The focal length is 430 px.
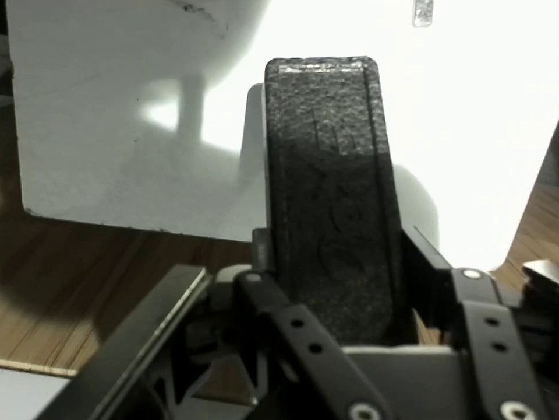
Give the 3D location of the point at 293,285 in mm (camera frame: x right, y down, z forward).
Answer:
(5, 26, 147)

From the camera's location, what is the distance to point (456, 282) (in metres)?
0.123

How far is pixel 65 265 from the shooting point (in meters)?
0.501

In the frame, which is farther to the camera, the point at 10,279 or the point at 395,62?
the point at 10,279

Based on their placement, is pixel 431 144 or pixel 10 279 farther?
pixel 10 279

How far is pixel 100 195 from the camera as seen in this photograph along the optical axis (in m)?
0.256

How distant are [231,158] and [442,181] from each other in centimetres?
12.1

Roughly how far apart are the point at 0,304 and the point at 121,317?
12.0 cm

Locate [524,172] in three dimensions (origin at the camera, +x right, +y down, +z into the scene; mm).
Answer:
(136, -21, 243)

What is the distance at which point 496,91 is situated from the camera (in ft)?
0.754

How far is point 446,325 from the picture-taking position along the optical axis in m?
0.126

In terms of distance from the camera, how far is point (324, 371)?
0.080m

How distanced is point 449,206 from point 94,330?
345 millimetres

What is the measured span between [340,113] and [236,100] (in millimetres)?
82

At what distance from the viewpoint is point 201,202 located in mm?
255

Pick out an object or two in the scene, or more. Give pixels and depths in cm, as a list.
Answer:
- dark block [325,128]: 17.0 cm

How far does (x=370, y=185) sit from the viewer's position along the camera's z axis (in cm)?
16.3

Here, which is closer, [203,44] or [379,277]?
[379,277]
